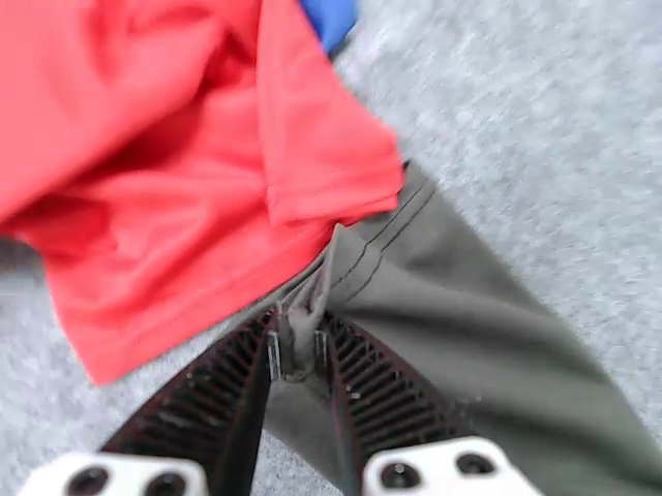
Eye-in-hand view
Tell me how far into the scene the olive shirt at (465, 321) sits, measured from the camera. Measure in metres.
Looks like 0.19 metres.
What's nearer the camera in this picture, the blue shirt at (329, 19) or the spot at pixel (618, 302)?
The blue shirt at (329, 19).
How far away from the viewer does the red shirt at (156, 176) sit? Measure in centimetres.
Close to 19 centimetres.
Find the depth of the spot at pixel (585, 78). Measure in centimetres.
24 centimetres, roughly.
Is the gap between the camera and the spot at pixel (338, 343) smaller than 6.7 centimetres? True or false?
false
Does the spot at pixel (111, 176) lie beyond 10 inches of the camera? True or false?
false
